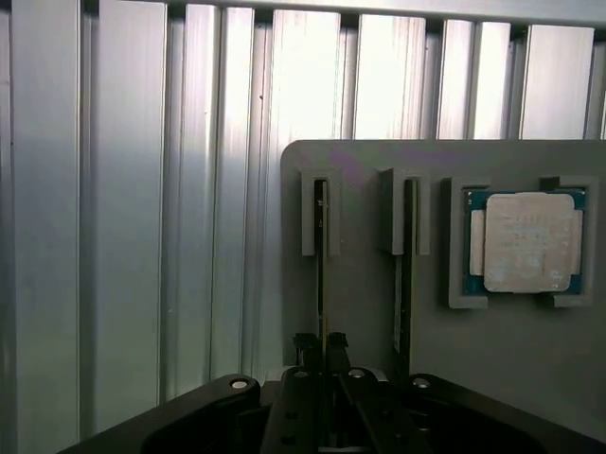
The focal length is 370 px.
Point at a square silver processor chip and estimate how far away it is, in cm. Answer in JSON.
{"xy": [528, 224], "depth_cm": 15.7}
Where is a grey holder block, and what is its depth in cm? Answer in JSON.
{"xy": [310, 175], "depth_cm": 14.7}
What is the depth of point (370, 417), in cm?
8.4
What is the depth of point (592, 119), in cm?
17.7
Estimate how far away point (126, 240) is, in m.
0.177
